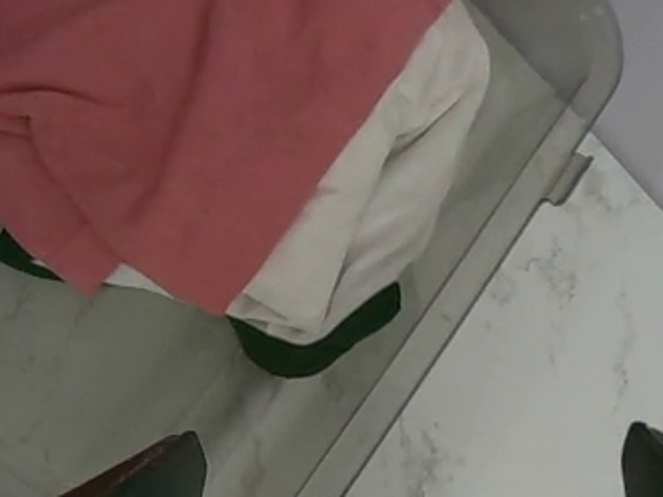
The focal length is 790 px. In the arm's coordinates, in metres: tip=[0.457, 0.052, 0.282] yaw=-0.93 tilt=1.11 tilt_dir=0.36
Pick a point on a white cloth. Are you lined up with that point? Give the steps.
White cloth: at (369, 219)
Where the gripper would land if lowered straight down: (157, 469)
Offset right in the picture ≈ 0.085 m
Offset up in the picture ≈ 0.120 m
Picture right, in the arm's axes = (cos(yaw), sin(yaw)) = (cos(-0.93), sin(-0.93)) = (0.598, -0.802)
Picture up, in the arm's axes = (-sin(yaw), cos(yaw)) = (0.802, 0.598)
Move = offset right · picture right + offset up · picture up = 0.085 · (0.598, -0.802) + 0.120 · (0.802, 0.598) = (0.147, 0.004) m
Goal = tip + move = (0.457, 0.052) + (0.147, 0.004) = (0.604, 0.056) m
Distance to move = √(0.147² + 0.004²) = 0.147 m
Lined up (within 0.02 m)? 0.147 ≥ 0.02, so no
